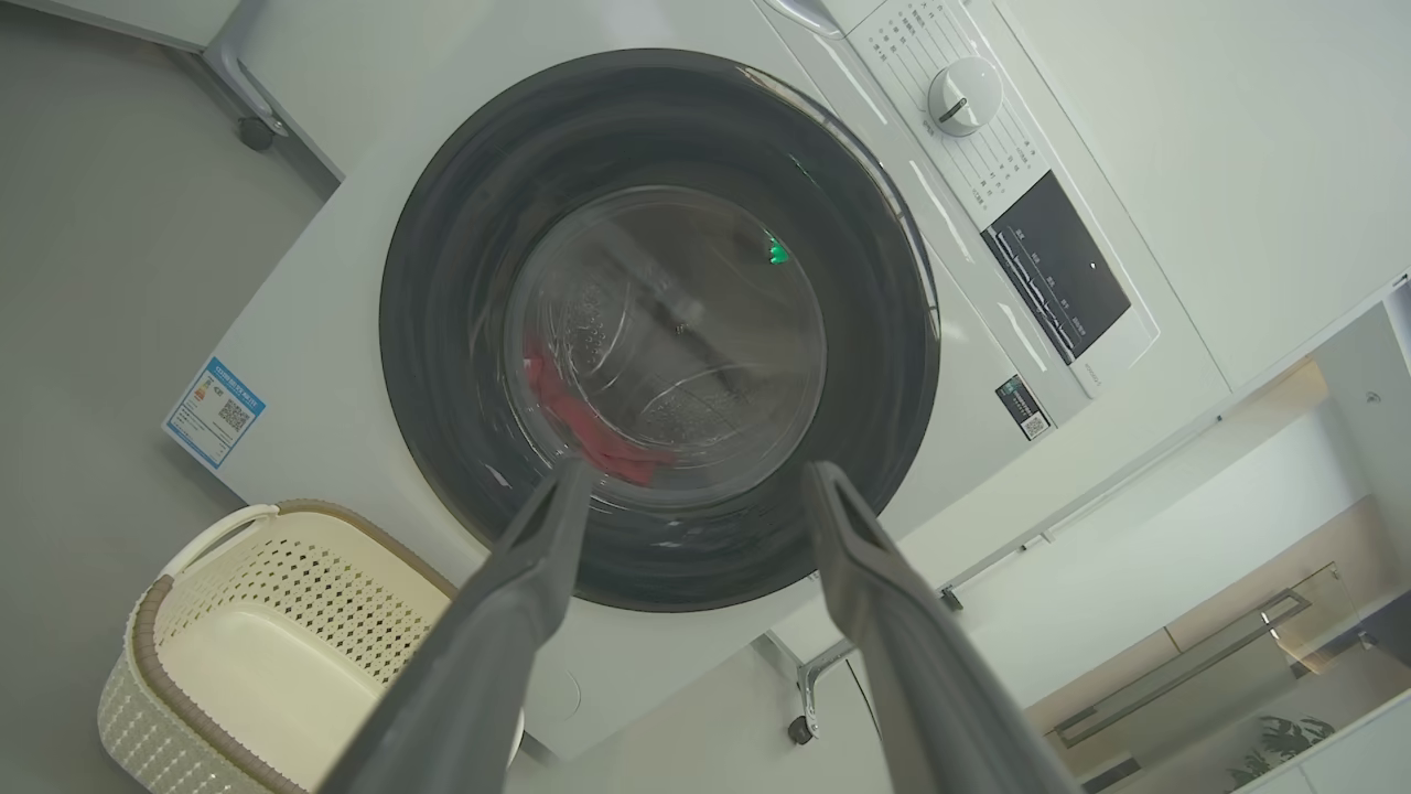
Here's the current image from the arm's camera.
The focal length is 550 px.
Q1. Picture-wise, does getting the big white front-loading washing machine near (708, 255) to the basket near (287, 613) require moving it down or up? Answer in JSON.
A1. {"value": "down"}

Q2. Please say which way the blue sticker near (217, 411) must be moved horizontally for it to be centred in this photo. Answer in JSON.
A2. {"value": "right"}

Q3. Which way does the blue sticker near (217, 411) have to go in the picture to reach the big white front-loading washing machine near (708, 255)? Up or down? Answer in JSON.
A3. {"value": "up"}

Q4. Moving the big white front-loading washing machine near (708, 255) toward the basket near (287, 613): is that a move to the left or to the right in this view? Answer in JSON.
A4. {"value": "left"}

Q5. Does the blue sticker near (217, 411) span less than 30mm in width? Answer in JSON.
A5. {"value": false}

